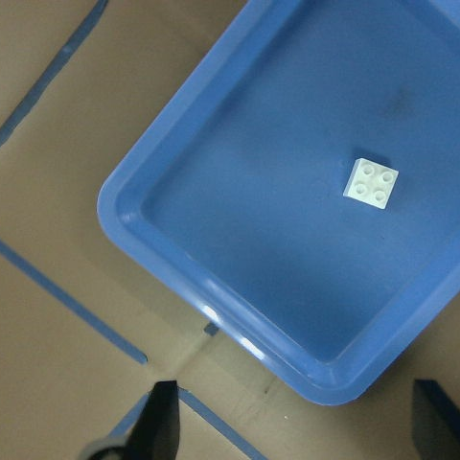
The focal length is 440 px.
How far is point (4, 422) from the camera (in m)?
0.393
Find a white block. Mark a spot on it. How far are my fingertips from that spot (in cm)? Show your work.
Where the fingertips would meet: pixel (298, 391), depth ~ 16.0 cm
White block: pixel (371, 182), depth ~ 35.0 cm
Forward = object depth - fingertip depth = 35.0 - 16.0 = 19.0 cm
Right of the fingertips ~ 7.2 cm
Down from the fingertips ~ -9.6 cm
Distance = sqrt(forward**2 + right**2 + down**2) = sqrt(19.0**2 + 7.2**2 + (-9.6)**2) = 22.5 cm
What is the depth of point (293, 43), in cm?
35.7
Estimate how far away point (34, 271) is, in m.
0.379
